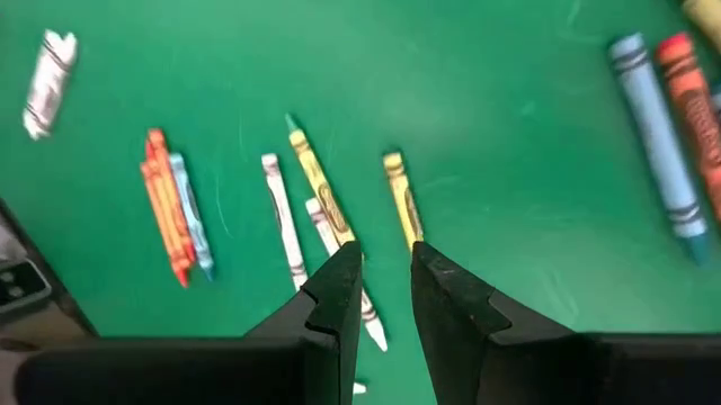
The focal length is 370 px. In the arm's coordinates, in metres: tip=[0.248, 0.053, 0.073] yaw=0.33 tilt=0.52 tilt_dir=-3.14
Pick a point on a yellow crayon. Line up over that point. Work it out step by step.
Yellow crayon: pixel (402, 203)
Spot straight below the gripper: (456, 213)
Error right in the image ≈ -0.025 m
Error up in the image ≈ 0.004 m
Image right, in the arm's axes = (cos(yaw), sin(yaw)) = (cos(0.33), sin(0.33)) = (0.946, 0.324)
Image up, in the arm's axes = (-sin(yaw), cos(yaw)) = (-0.324, 0.946)
Move = error right × image right + error up × image up = -0.025 × (0.946, 0.324) + 0.004 × (-0.324, 0.946) = (-0.025, -0.004) m
Target = tip + move = (0.248, 0.053) + (-0.025, -0.004) = (0.223, 0.049) m
Length of the move = √((-0.025)² + (-0.004)²) = 0.025 m
Lined up before moving (within 0.02 m)? 0.025 ≥ 0.02, so no
